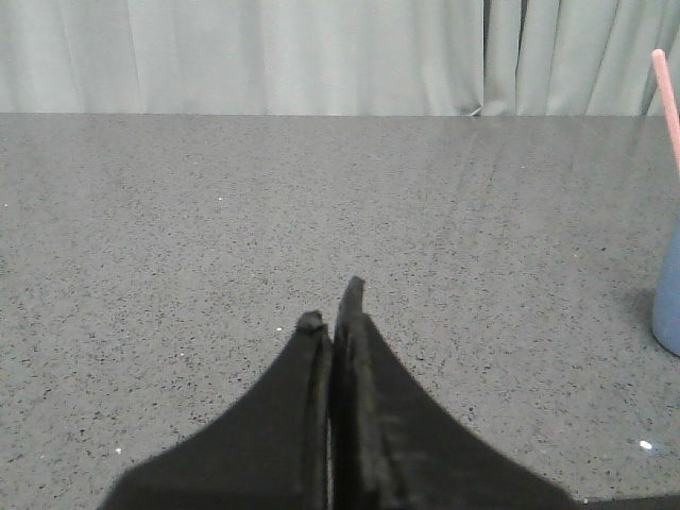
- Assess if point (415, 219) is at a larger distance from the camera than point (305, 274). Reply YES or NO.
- YES.
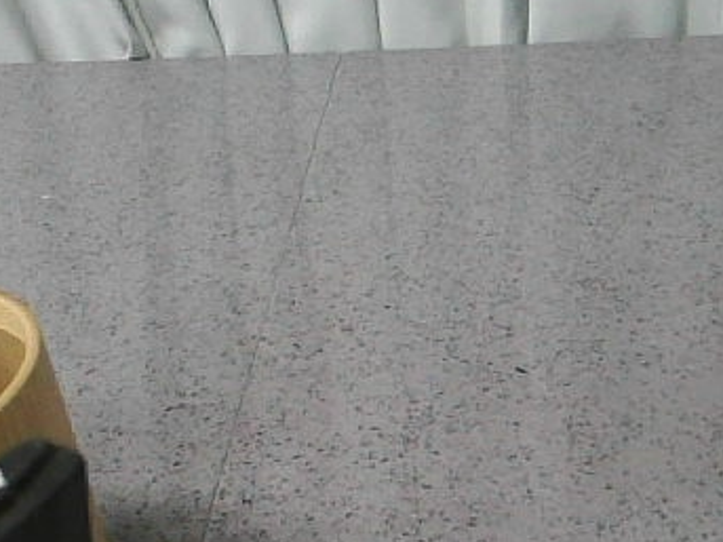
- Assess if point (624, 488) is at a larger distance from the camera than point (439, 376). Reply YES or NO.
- NO.
